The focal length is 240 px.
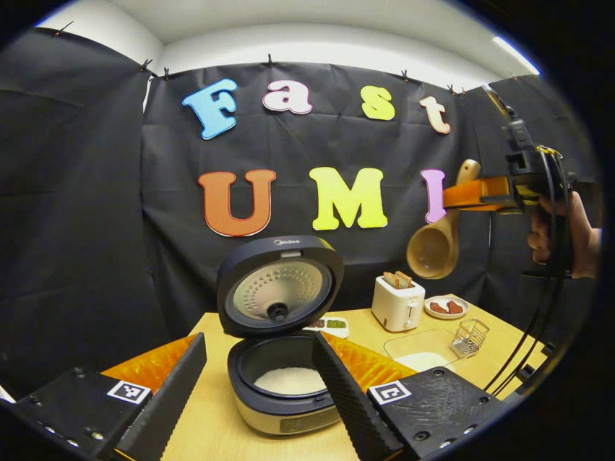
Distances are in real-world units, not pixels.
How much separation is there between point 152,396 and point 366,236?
0.953 m

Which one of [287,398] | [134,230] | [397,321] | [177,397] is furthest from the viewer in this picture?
[134,230]

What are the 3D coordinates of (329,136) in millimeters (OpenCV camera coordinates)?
(108, -449, 900)

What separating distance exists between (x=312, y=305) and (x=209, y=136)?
821 mm

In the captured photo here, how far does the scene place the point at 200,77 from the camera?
0.754 m

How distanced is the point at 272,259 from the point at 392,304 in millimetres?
517

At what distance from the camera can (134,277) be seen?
0.681 m

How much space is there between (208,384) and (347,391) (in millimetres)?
499

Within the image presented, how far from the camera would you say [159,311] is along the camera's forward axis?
0.775 m

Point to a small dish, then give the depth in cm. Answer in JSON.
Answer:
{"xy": [329, 325], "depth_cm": 69.0}

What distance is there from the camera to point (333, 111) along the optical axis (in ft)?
2.924

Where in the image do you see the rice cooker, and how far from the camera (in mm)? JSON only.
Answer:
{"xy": [283, 407], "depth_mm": 223}

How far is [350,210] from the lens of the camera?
0.941m

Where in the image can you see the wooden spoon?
(432, 248)

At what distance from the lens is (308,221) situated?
91.6 centimetres

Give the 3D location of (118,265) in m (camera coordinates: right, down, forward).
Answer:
(-0.669, 0.142, 0.611)

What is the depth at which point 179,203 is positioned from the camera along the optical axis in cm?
79.4

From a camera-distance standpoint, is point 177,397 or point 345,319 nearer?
point 177,397

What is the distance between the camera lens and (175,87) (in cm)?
73.7

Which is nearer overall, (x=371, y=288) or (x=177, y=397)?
(x=177, y=397)

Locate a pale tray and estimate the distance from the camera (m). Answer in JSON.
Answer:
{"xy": [421, 351], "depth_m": 0.506}

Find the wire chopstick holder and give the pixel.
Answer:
[468, 336]

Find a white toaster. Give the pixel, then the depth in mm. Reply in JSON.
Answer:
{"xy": [397, 301], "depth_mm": 629}
